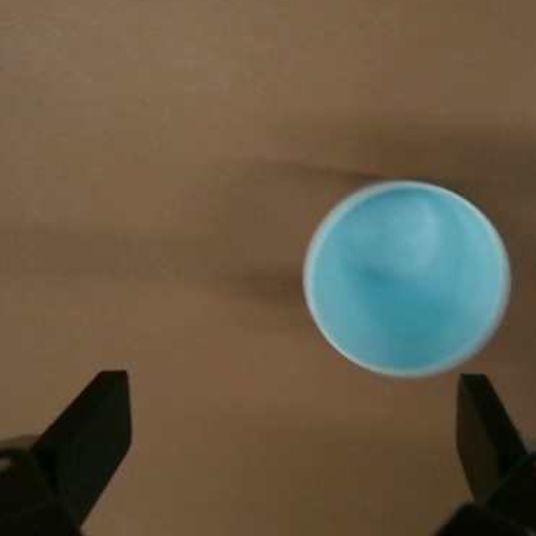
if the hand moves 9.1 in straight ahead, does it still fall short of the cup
no
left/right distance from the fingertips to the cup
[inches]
2.0 in right
